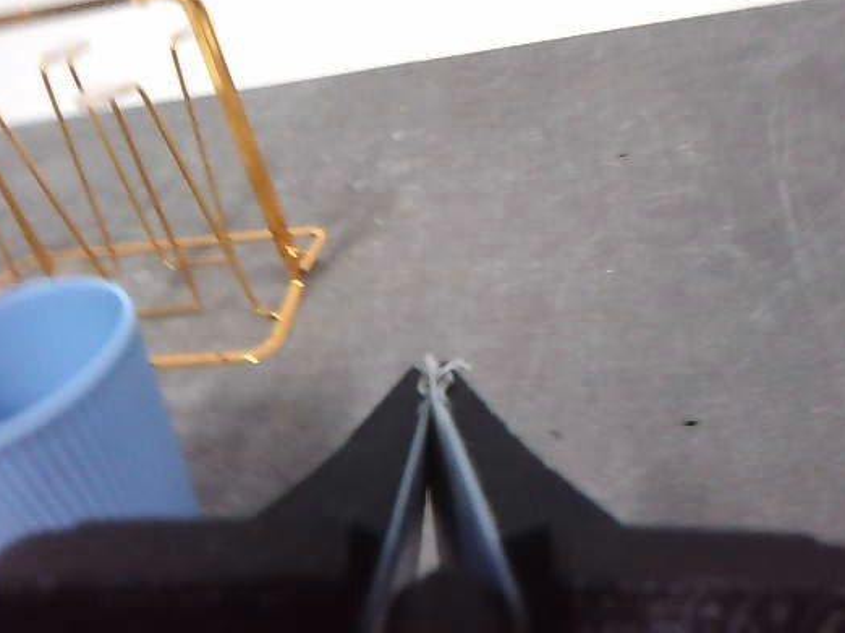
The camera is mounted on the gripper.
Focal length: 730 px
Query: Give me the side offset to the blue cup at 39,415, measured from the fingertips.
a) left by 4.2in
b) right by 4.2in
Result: a)
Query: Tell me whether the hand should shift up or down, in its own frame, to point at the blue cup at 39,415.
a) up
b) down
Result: b)
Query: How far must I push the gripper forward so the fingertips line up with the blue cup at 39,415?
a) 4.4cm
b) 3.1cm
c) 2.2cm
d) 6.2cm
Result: d)
